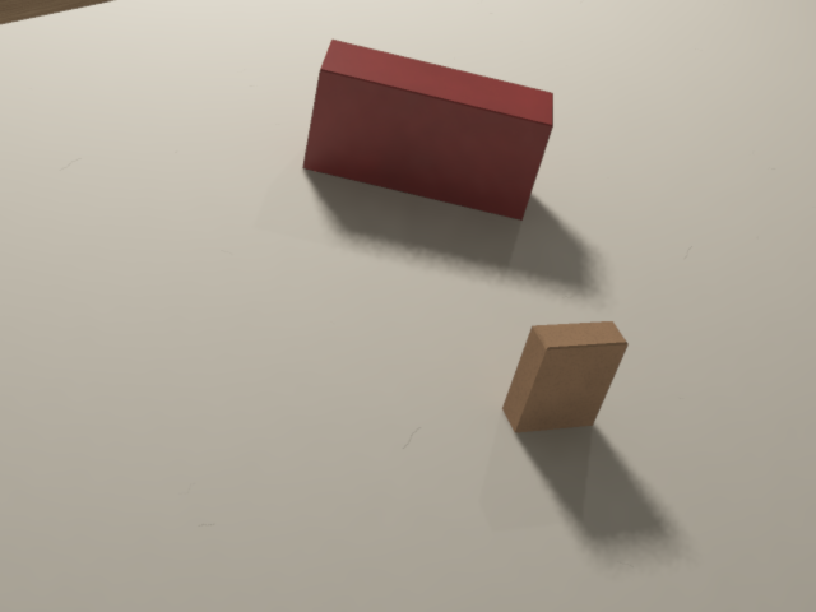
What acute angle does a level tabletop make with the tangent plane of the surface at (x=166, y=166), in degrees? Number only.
0
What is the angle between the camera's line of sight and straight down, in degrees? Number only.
52
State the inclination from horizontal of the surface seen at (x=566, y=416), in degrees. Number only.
90
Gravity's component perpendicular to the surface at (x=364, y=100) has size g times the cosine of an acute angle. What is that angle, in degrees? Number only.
90
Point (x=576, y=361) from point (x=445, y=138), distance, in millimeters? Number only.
184
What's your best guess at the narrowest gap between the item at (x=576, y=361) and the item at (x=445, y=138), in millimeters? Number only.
149
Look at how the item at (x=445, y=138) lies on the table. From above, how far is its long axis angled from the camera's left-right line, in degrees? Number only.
6
